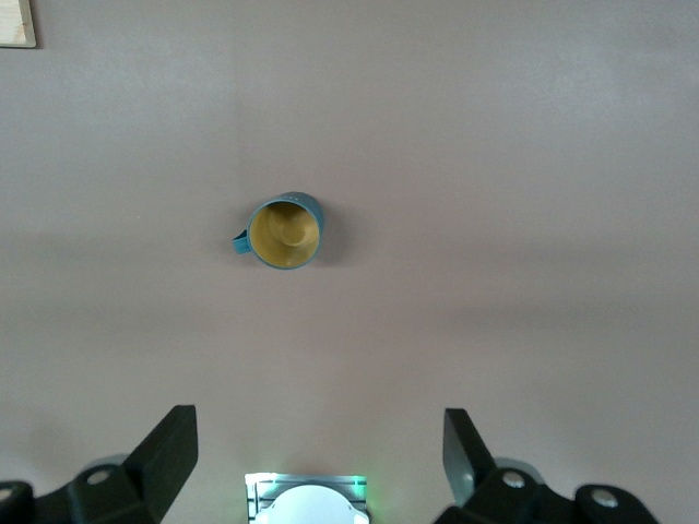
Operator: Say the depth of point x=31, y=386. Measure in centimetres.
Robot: Approximately 63.7 centimetres.
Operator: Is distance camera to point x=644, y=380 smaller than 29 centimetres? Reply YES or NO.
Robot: NO
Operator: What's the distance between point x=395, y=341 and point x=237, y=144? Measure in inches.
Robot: About 13.5 inches apart.
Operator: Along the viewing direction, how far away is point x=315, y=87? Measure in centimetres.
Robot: Somewhere near 51.4 centimetres.
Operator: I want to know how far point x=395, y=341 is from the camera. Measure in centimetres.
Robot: Somewhere near 61.1 centimetres.
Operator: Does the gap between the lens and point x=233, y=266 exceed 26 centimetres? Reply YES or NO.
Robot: YES
